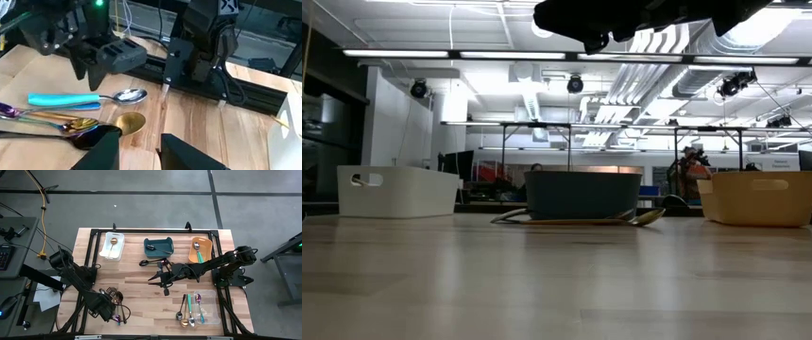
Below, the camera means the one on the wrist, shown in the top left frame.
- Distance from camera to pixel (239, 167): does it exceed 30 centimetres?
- Yes
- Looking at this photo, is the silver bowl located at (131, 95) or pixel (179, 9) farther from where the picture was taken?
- Pixel (179, 9)
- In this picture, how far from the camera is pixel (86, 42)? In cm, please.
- Roughly 31.9 centimetres
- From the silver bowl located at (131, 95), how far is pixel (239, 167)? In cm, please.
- Roughly 19.9 centimetres
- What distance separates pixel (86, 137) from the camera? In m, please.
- Roughly 0.371 metres
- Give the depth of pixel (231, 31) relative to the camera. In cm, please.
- Roughly 48.7 centimetres
